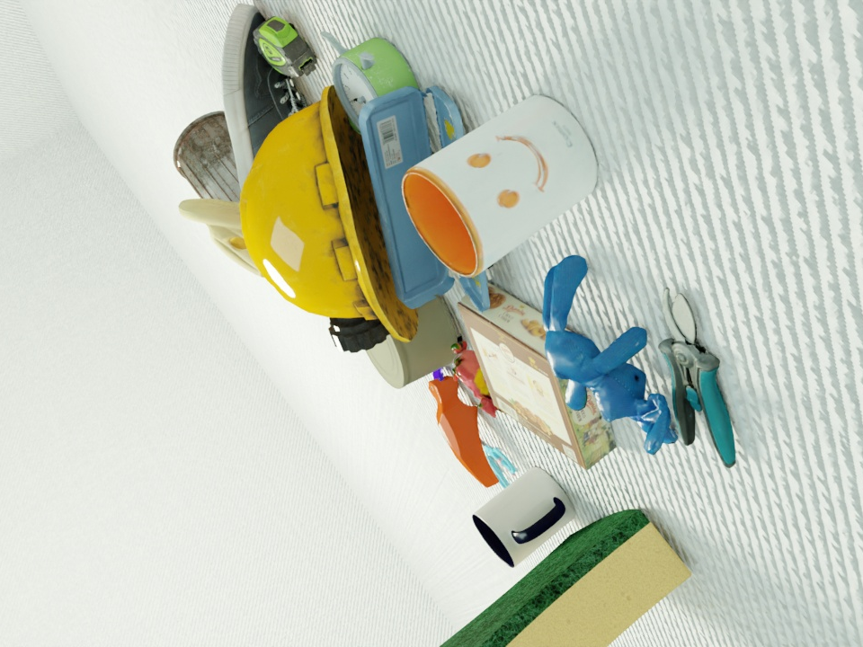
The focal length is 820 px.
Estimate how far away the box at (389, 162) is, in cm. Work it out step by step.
Opposite edges: (430, 86), (482, 311)
Actual size ≈ 19.6 cm
Size in the image = √((482 - 430)² + (311 - 86)²) = 231 px
Distance = focal length × actual size / size in the image = 820 × 19.6 / 231 = 69.6 cm
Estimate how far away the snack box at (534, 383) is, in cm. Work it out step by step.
Opposite edges: (488, 289), (597, 462)
Actual size ≈ 19.4 cm
Size in the image = √((597 - 488)² + (462 - 289)²) = 204 px
Distance = focal length × actual size / size in the image = 820 × 19.4 / 204 = 78.0 cm
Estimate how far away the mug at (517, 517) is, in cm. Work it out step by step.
Opposite edges: (487, 544), (560, 485)
Actual size ≈ 11.2 cm
Size in the image = √((560 - 487)² + (544 - 485)²) = 94 px
Distance = focal length × actual size / size in the image = 820 × 11.2 / 94 = 97.7 cm
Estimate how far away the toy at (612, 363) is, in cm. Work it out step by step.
Opposite edges: (567, 256), (649, 454)
Actual size ≈ 16.3 cm
Size in the image = √((649 - 567)² + (454 - 256)²) = 214 px
Distance = focal length × actual size / size in the image = 820 × 16.3 / 214 = 62.5 cm
